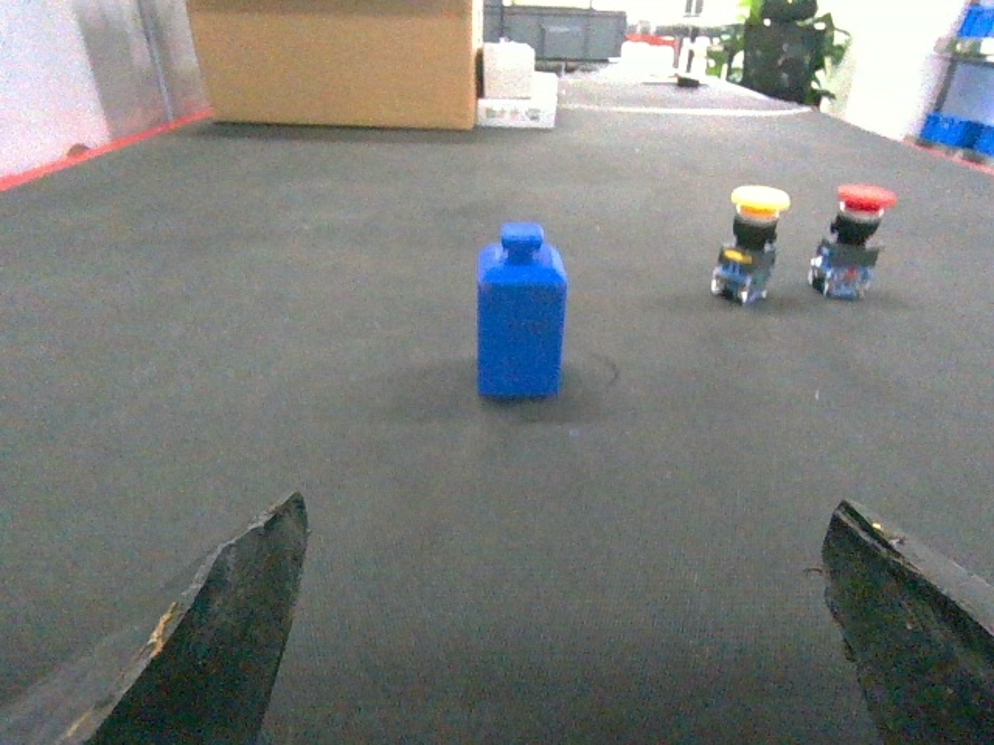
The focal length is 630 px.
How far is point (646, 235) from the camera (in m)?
0.616
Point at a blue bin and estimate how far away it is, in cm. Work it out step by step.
Location: (522, 283)
Opposite edges: (522, 222), (522, 396)
Apparent span = 396 − 222 = 174 px
Actual span ≈ 9.5 cm
Depth = focal length × actual span ÷ apparent span = 630 × 9.5 ÷ 174 = 34.4 cm
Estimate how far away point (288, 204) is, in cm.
68.8
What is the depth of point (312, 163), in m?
0.853
